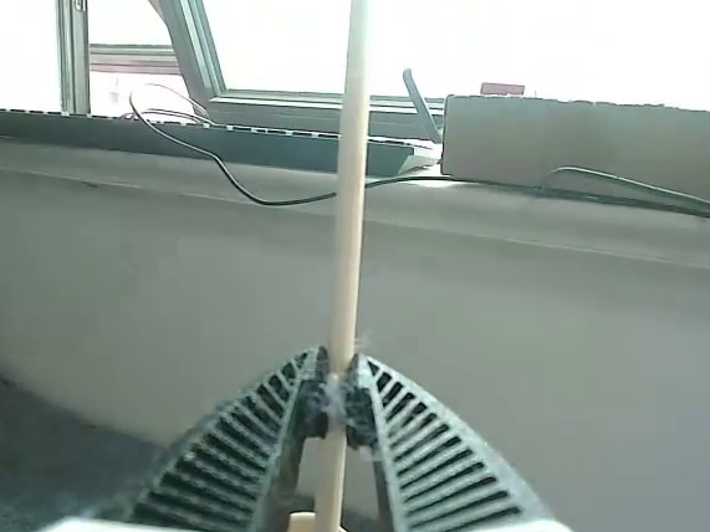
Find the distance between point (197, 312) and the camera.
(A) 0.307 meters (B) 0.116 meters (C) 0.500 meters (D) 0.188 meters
C
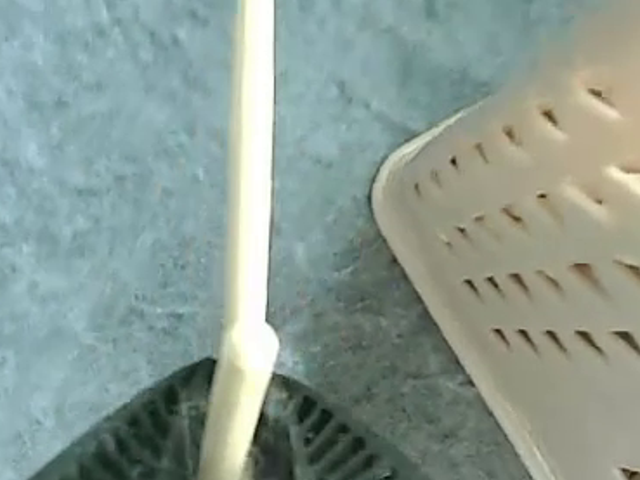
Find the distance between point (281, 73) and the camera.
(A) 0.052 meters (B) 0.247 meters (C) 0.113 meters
B
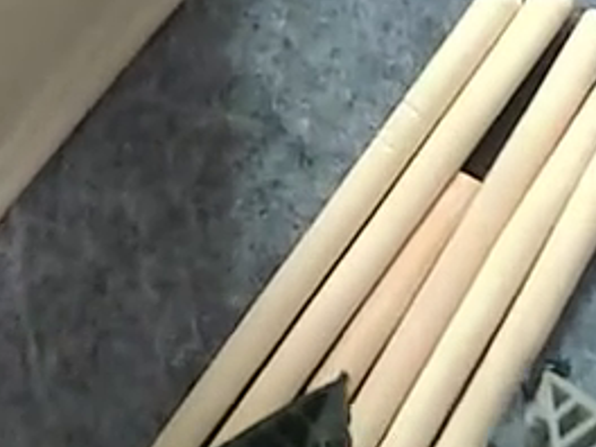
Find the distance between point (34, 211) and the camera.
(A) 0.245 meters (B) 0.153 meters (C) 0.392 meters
B
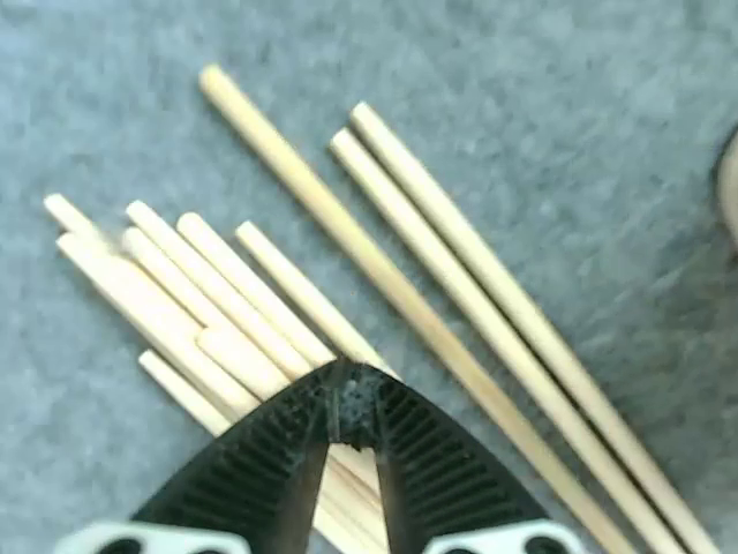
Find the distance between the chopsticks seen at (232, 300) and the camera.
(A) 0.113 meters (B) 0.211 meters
A
